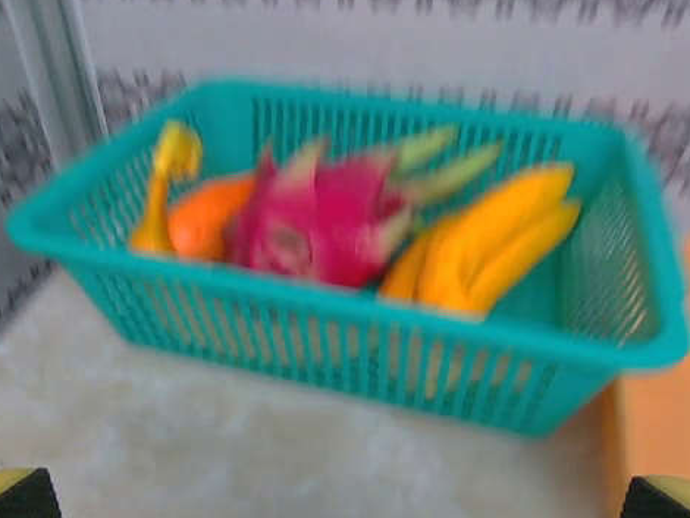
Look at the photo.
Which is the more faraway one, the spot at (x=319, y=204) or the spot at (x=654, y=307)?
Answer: For the spot at (x=319, y=204) versus the spot at (x=654, y=307), the deeper object is the spot at (x=319, y=204).
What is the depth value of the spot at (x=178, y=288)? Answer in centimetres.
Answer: Measured from the camera, the spot at (x=178, y=288) is 30.2 centimetres away.
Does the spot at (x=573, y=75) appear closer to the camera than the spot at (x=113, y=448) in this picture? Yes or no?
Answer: no
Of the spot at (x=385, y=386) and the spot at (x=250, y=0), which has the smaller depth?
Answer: Between the spot at (x=385, y=386) and the spot at (x=250, y=0), the one that comes first in depth is the spot at (x=385, y=386).
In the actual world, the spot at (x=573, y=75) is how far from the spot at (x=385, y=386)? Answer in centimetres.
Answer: The spot at (x=573, y=75) and the spot at (x=385, y=386) are 29.9 centimetres apart.
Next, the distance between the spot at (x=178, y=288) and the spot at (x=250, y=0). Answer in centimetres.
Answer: The straight-line distance between the spot at (x=178, y=288) and the spot at (x=250, y=0) is 27.4 centimetres.
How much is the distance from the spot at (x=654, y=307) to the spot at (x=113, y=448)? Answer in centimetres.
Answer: The direct distance between the spot at (x=654, y=307) and the spot at (x=113, y=448) works out to 29.2 centimetres.
